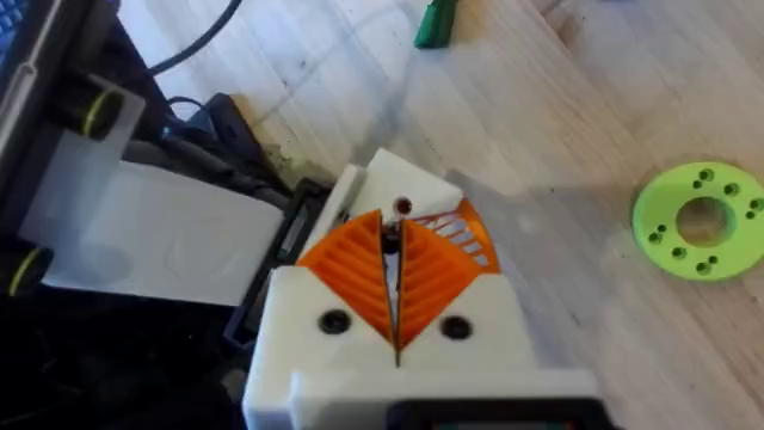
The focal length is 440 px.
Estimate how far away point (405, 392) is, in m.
0.104
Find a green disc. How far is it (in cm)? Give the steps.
Location: (714, 260)
Edges: (697, 163), (697, 280)
Span in the image = 280 - 163 = 117 px
Physical span ≈ 8.7 cm
Distance from the camera = focal length × physical span / span in the image = 440 × 8.7 / 117 = 32.7 cm
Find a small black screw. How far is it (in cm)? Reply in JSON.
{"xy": [336, 318], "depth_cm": 14.0}
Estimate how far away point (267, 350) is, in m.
0.128
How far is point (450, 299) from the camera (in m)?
0.152
